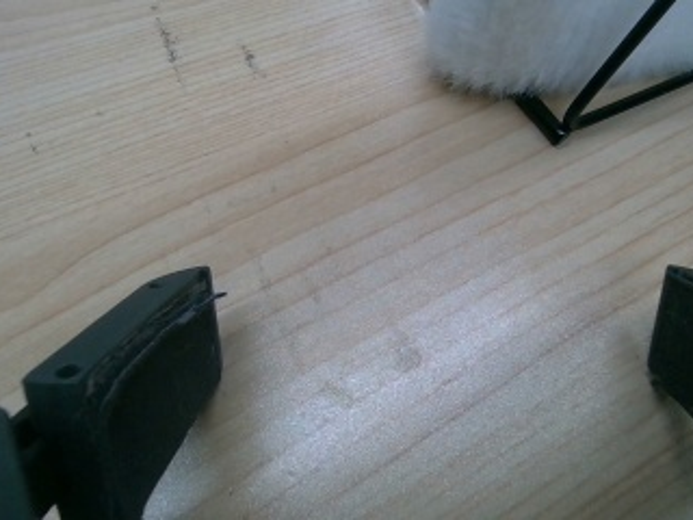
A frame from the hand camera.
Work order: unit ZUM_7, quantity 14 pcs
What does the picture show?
Two black gripper fingers are spread over a light wood surface, with something white and fluffy and a black wire frame at the top right.

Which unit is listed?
ZUM_7

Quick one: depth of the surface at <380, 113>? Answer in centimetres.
13.5 cm

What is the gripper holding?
The gripper isn't holding anything.

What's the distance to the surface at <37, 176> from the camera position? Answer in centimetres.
13.4 cm

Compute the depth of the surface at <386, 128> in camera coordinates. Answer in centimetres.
13.3 cm

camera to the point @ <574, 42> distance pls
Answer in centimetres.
11.6 cm

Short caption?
Open gripper above a wooden surface

